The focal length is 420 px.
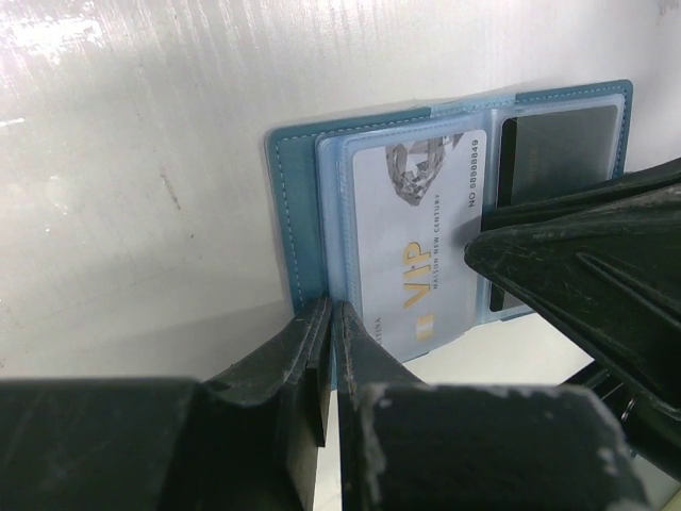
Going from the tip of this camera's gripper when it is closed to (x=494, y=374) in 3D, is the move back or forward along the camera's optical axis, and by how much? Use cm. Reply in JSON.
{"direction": "forward", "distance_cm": 7.8}

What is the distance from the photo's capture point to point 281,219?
0.135 m

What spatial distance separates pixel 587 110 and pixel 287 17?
0.124 m

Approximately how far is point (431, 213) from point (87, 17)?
0.371ft

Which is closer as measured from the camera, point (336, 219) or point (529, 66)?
point (336, 219)

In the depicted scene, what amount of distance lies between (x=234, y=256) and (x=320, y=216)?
30mm

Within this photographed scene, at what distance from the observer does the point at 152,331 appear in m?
0.129

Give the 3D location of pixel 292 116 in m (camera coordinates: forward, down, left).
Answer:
(0.127, -0.044, 0.016)

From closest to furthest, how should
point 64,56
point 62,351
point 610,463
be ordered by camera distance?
point 610,463 → point 64,56 → point 62,351

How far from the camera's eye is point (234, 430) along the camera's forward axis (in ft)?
0.149

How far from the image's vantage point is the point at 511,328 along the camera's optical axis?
220mm

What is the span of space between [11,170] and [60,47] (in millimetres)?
31

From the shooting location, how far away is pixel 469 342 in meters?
0.207

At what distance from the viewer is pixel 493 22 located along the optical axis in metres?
0.150

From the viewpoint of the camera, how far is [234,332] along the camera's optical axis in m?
0.142

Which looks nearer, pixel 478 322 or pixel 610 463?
pixel 610 463

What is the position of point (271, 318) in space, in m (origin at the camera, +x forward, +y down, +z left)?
(0.148, 0.021, 0.026)

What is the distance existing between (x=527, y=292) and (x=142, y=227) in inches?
4.99

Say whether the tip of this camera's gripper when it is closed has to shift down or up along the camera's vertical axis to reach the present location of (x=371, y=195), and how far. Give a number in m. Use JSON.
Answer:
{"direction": "up", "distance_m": 0.037}

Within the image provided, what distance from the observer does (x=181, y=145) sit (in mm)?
115

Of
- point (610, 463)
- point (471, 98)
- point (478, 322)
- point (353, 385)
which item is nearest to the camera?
point (610, 463)

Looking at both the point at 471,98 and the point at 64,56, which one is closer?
the point at 64,56

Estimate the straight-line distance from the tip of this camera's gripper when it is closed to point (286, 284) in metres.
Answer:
0.018

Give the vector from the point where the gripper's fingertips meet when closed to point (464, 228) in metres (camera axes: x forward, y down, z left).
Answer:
(0.010, -0.028, -0.050)

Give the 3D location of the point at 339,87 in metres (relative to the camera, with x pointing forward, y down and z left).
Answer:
(0.130, -0.054, 0.002)

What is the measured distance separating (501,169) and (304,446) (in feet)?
0.411

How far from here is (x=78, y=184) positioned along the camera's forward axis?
0.348 feet
